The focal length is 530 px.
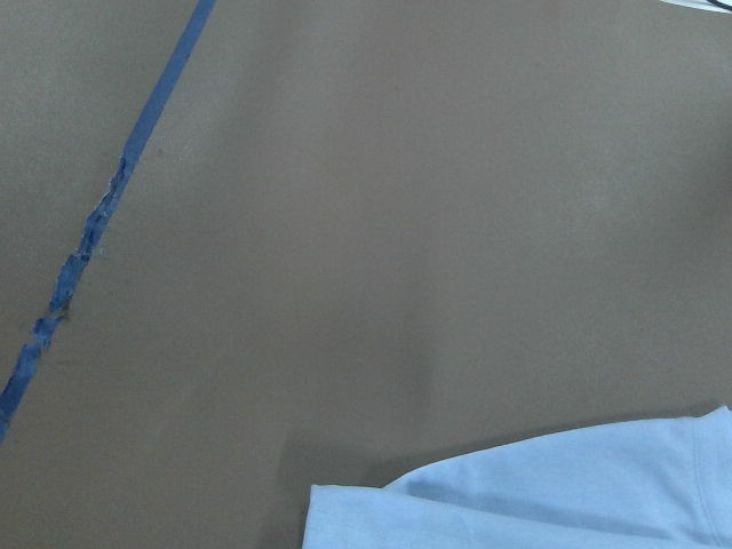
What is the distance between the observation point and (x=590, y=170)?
286 millimetres

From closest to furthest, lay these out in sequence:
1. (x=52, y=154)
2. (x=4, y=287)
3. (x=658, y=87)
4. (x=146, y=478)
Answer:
(x=146, y=478) < (x=4, y=287) < (x=52, y=154) < (x=658, y=87)

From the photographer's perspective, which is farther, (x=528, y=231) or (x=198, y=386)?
(x=528, y=231)

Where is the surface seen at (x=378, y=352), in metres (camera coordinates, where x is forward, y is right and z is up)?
(0.245, 0.005, -0.035)

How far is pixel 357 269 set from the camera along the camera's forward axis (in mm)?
259

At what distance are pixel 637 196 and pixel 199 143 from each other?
0.232 m

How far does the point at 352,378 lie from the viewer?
0.240 meters

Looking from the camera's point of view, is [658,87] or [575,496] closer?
[575,496]

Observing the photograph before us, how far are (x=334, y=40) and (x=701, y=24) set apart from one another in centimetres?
22.8

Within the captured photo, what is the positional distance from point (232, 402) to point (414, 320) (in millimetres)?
90

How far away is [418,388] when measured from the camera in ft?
0.789

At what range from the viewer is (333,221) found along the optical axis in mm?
266

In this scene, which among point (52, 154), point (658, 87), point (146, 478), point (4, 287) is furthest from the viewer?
point (658, 87)

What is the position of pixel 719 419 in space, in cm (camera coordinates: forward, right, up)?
(24.1, 16.1, -6.4)

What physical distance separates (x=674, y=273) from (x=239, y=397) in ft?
0.722

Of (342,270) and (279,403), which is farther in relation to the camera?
(342,270)

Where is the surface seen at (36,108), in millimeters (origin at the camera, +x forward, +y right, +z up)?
(279, -174, 90)

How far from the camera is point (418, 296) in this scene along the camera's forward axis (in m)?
0.256

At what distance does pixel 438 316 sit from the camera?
25.3 cm

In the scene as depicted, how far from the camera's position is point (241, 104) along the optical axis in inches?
11.30

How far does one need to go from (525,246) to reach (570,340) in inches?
2.00

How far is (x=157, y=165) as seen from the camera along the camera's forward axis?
0.891 ft

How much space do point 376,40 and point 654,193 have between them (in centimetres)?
17.6
